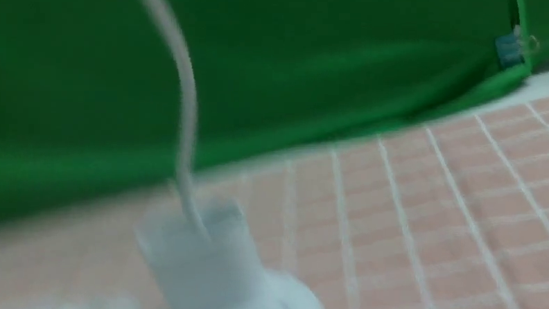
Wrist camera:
The surface at (213, 3) closer than 0.3 metres to the lens?
Answer:
No
The surface at (507, 177) closer than 0.28 metres to the lens?
Answer:
No
The surface at (116, 289) closer than 1.3 metres to the lens?
Answer:
Yes
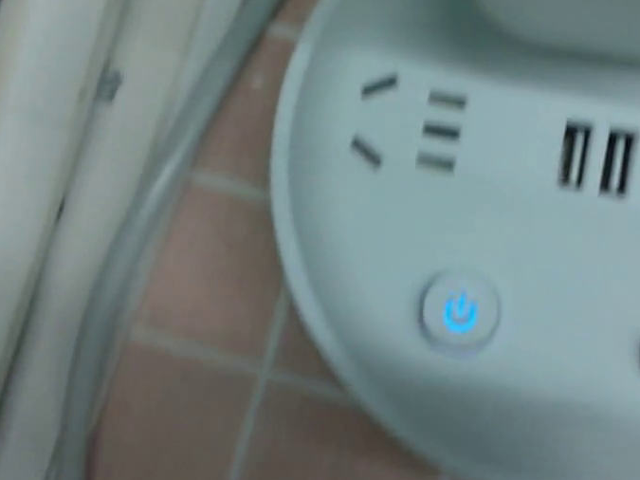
The surface at (616, 438) closer than 0.1 metres to the lens?
Answer:
No
The surface at (483, 25) closer than 0.3 metres to the lens?
Answer:
Yes
The surface at (200, 35) closer than 0.1 metres to the lens?
Answer:
No
